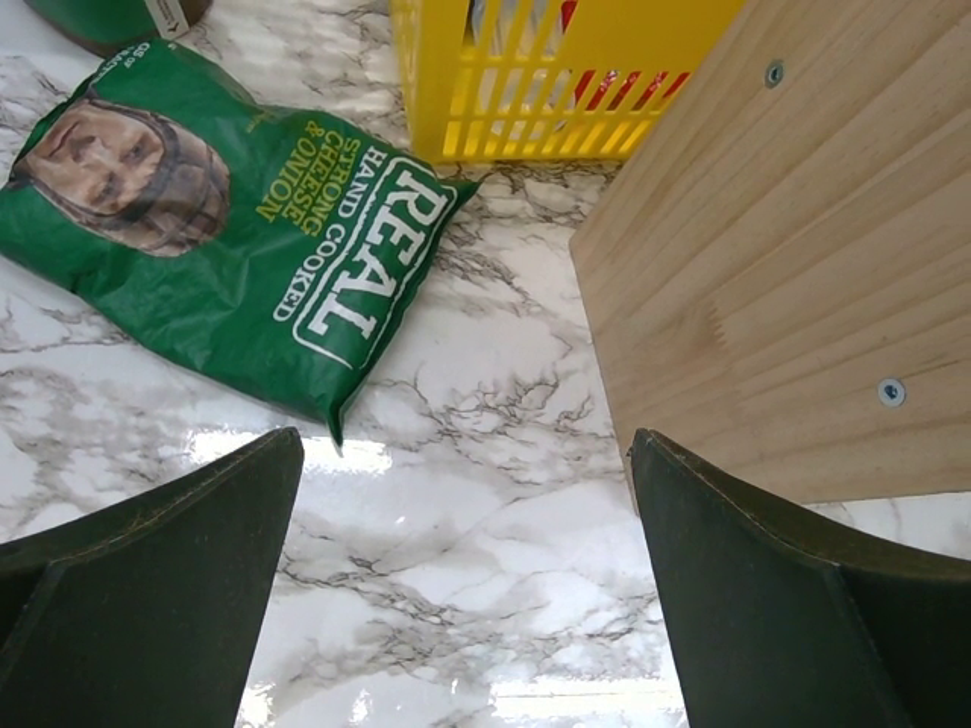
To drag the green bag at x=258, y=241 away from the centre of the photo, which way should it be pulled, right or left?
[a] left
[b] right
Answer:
a
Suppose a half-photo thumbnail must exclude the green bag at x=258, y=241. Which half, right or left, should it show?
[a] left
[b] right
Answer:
b
